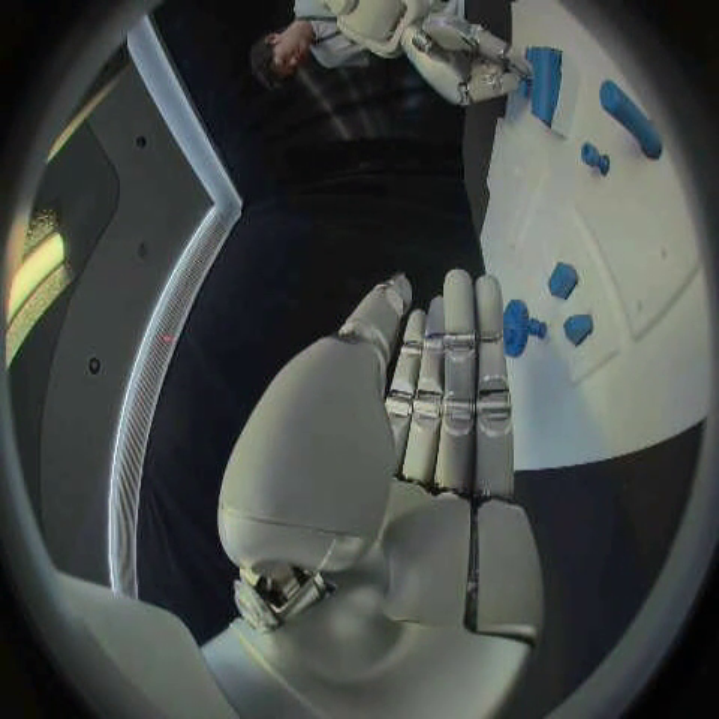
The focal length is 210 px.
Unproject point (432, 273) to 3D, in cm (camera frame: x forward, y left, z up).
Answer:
(77.9, -29.0, 28.3)

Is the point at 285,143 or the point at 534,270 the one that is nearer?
the point at 534,270

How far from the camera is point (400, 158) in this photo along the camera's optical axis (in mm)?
1030

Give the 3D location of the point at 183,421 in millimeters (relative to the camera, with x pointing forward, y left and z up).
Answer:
(977, 1105, -307)

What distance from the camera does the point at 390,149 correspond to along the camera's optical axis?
1017 mm

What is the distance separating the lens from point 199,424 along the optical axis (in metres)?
0.93

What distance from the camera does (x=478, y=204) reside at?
37.6 centimetres

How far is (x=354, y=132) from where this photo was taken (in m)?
1.01

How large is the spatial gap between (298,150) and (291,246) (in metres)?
0.72

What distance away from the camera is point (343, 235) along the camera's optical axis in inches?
39.29

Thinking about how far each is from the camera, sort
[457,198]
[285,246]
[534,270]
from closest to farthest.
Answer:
1. [534,270]
2. [457,198]
3. [285,246]

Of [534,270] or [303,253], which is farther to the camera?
[303,253]

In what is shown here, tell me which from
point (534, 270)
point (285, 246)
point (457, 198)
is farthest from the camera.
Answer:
point (285, 246)

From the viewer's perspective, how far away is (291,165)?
4.219 ft

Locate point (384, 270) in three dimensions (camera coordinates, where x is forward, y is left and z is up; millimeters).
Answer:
(850, -101, 310)

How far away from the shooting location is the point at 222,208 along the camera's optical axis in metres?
1.48

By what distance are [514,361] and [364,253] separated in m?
0.81

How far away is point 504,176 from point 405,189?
946 mm

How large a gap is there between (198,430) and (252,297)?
692 millimetres

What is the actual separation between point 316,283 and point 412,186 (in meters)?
0.71

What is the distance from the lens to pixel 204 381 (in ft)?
3.32

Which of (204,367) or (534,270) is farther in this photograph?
(204,367)

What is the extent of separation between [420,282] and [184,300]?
177.6 centimetres
